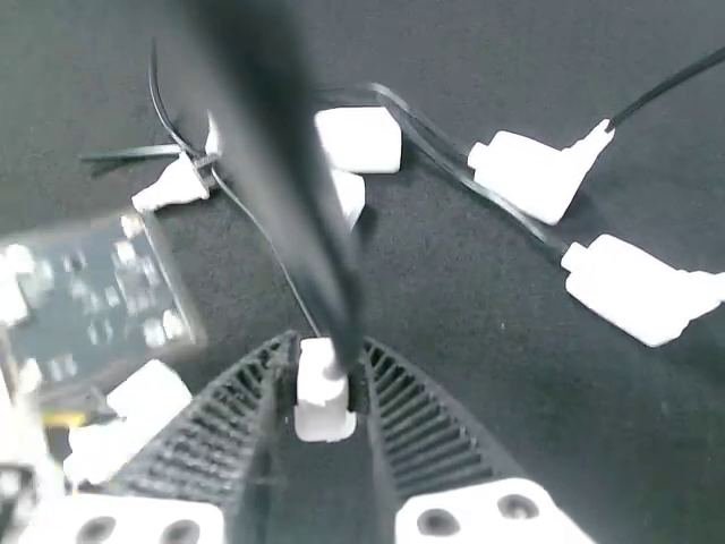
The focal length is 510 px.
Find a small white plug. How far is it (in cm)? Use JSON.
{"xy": [321, 415], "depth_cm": 12.1}
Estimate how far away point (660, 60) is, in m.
0.294
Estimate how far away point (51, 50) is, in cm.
34.1
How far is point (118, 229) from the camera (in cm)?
28.1
